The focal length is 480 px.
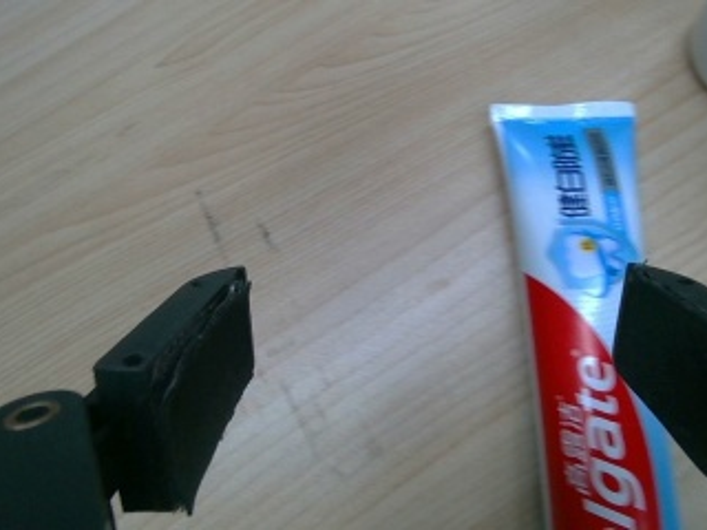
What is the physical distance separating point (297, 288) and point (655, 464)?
14.2 centimetres

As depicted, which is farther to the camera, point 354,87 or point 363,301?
point 354,87

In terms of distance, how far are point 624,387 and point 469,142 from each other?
0.119 metres

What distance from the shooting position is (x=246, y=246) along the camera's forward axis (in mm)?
218

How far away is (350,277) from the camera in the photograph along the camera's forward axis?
20.3 cm

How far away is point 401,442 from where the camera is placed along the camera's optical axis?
0.180 metres

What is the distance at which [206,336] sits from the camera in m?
0.080

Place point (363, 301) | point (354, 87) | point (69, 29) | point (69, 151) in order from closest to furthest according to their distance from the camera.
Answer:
point (363, 301) < point (354, 87) < point (69, 151) < point (69, 29)

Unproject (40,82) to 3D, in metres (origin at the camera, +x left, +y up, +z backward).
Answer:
(0.171, 0.100, -0.273)

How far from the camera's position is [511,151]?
0.610ft

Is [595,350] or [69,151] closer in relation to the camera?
[595,350]

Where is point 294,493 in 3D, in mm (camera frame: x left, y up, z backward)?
(22, -87, -183)

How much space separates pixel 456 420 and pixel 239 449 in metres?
0.086

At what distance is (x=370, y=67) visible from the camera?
0.230m

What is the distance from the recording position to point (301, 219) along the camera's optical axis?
0.216m

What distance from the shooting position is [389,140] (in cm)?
21.7

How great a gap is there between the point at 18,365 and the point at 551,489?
8.96 inches

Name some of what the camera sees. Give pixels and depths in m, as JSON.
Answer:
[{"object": "toothpaste", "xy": [579, 332], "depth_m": 0.150}]
